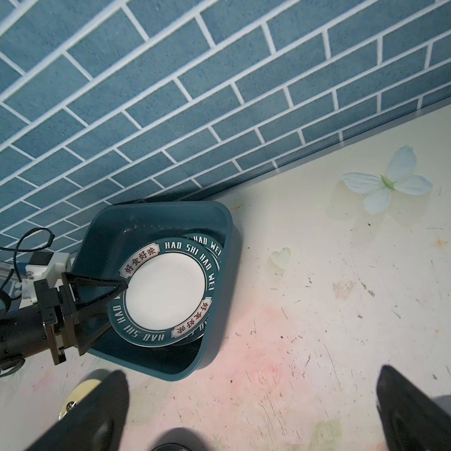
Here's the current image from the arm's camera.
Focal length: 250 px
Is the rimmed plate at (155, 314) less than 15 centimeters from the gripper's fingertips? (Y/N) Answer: N
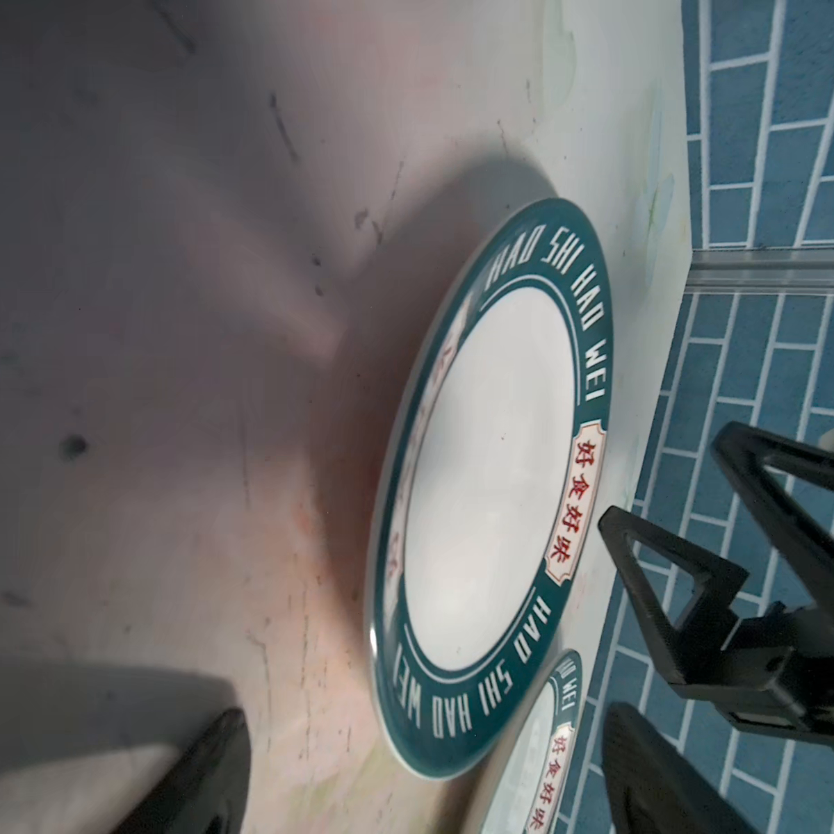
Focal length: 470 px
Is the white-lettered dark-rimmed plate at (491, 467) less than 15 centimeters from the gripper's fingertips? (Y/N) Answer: Y
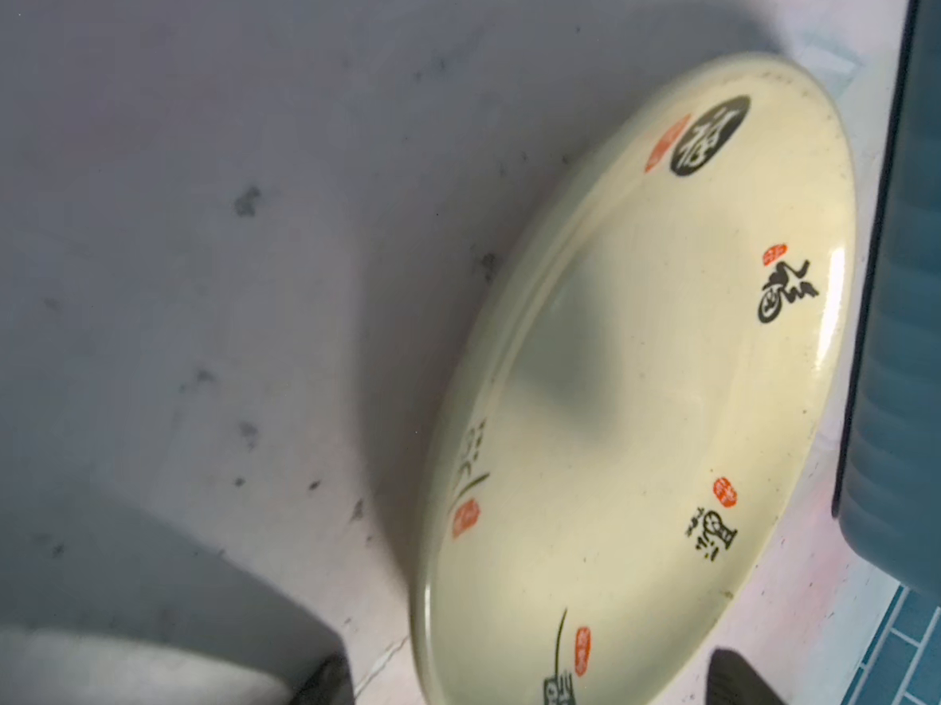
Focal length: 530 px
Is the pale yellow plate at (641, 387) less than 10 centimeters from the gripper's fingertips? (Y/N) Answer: Y
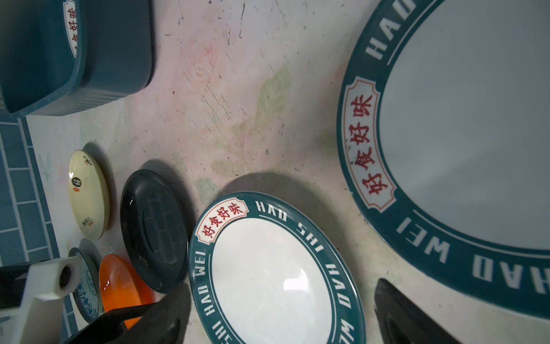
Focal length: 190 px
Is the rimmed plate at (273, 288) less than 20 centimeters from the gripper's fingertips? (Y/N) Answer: Y
